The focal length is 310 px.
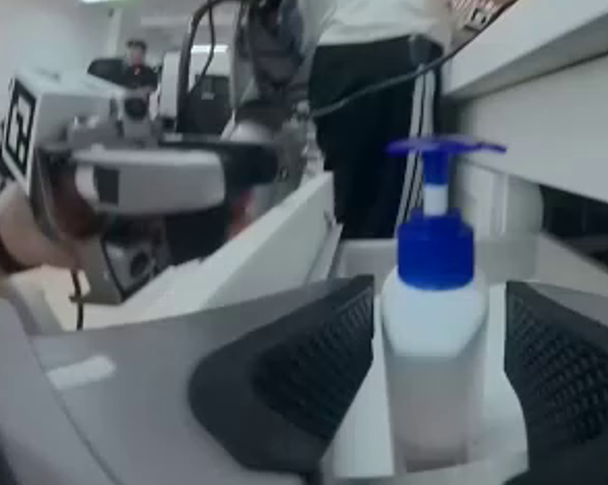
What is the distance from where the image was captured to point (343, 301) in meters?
0.09

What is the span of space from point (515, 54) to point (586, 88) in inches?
2.36

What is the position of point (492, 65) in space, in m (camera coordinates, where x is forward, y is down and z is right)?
(0.199, -0.145, 0.151)

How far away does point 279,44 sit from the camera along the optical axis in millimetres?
415

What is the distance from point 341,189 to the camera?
1.450 ft

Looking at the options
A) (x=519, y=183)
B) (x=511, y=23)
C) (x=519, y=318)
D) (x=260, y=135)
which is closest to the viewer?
(x=519, y=318)

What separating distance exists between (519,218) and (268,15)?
432mm

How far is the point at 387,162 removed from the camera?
0.40 meters

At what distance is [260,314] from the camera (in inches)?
3.26

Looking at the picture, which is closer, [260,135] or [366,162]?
[366,162]

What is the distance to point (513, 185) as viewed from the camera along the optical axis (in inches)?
11.09

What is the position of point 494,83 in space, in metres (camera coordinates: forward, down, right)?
(0.235, -0.149, 0.177)

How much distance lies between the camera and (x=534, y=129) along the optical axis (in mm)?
201

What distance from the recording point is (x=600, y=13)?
0.227 feet

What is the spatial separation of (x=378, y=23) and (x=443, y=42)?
11.1cm

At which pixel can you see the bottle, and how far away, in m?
[436,336], 0.092 m

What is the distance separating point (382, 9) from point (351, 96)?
5.41 inches

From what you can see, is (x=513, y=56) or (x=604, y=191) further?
(x=513, y=56)
